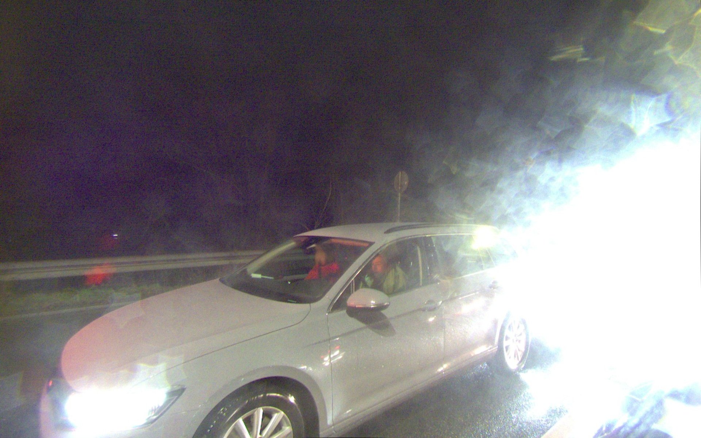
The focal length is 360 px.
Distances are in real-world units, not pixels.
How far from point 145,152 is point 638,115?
167ft

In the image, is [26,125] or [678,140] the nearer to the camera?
[26,125]

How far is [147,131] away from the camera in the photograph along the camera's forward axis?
1401 cm

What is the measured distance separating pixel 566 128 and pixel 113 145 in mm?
49016

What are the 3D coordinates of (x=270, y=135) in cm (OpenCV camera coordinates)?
(-348, -351, 1675)

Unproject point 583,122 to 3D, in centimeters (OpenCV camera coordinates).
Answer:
(2919, -1093, 4441)

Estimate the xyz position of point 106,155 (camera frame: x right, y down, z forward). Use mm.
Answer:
(-8937, -2136, 13557)

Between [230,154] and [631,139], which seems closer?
[230,154]

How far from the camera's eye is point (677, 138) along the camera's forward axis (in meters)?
55.0

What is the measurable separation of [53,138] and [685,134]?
249 ft

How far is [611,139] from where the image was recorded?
41121 mm

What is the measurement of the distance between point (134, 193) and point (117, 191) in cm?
177

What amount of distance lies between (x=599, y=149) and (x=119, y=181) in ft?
137

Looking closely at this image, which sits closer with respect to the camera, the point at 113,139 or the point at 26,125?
the point at 113,139

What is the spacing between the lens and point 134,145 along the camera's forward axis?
14.4 m

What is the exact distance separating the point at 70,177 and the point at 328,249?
256ft

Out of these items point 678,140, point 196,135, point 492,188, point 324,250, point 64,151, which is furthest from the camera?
point 678,140

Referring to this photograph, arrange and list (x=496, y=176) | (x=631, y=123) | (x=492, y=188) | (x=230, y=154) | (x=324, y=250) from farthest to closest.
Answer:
(x=631, y=123) → (x=496, y=176) → (x=492, y=188) → (x=230, y=154) → (x=324, y=250)

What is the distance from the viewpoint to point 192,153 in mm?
17551

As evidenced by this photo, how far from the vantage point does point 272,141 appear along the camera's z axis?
16.8 metres

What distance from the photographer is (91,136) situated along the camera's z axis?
42.4 feet

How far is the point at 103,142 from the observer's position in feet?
44.9

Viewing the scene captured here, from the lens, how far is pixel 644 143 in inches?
1391
